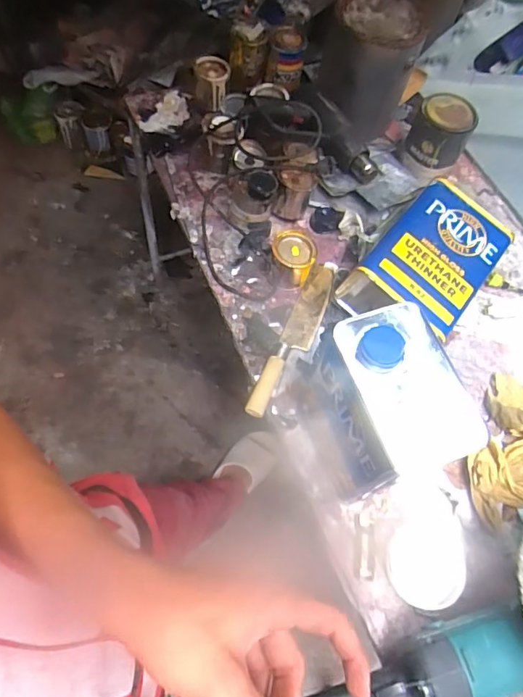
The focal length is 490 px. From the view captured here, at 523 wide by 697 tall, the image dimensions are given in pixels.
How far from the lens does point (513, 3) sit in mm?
1289

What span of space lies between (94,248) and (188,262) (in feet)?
1.134

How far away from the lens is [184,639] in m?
0.258

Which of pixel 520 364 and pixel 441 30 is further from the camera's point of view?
pixel 441 30

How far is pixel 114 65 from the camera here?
5.637 ft

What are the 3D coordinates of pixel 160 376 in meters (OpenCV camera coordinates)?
(-0.302, 0.082, 1.464)

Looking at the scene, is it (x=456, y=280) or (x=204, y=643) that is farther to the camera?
(x=456, y=280)

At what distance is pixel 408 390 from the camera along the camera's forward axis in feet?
2.293

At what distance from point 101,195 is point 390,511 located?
5.189 ft

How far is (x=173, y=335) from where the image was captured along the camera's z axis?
1.536m

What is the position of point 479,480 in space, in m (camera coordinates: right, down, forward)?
(0.294, 0.178, 0.668)

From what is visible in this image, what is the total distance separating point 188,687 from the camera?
25.8cm

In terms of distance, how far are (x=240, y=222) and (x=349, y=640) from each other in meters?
0.690

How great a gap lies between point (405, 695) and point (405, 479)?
0.823 feet

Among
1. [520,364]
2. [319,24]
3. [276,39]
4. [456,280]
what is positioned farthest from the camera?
[319,24]

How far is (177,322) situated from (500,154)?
1.064 meters

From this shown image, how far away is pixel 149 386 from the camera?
144.7cm

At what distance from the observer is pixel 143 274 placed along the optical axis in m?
1.622

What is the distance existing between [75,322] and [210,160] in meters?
0.861

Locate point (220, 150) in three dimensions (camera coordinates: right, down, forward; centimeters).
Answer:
(-7.6, -36.3, 87.8)

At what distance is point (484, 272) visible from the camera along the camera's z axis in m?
0.745

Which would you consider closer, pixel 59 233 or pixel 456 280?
pixel 456 280

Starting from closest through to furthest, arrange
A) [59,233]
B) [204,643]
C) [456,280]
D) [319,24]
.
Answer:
[204,643]
[456,280]
[319,24]
[59,233]
